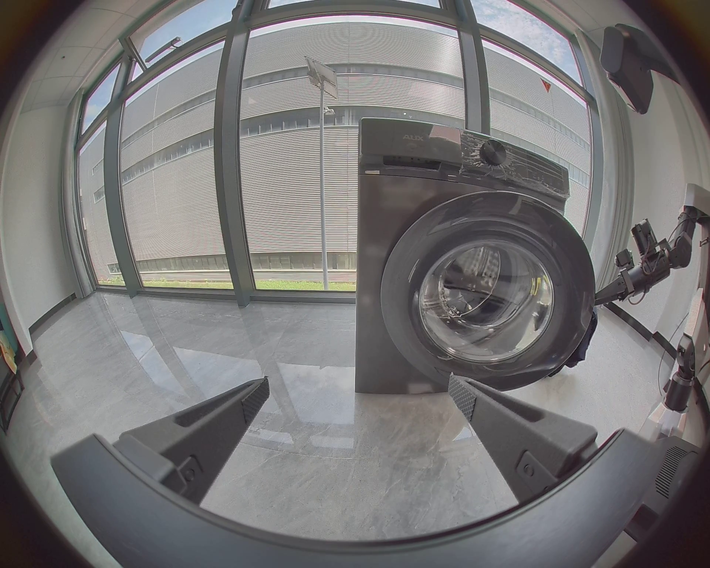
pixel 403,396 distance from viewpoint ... 66.0 centimetres
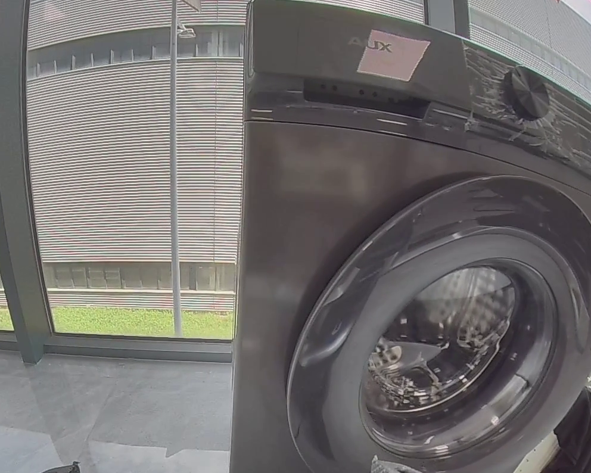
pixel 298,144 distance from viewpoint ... 29.0 centimetres
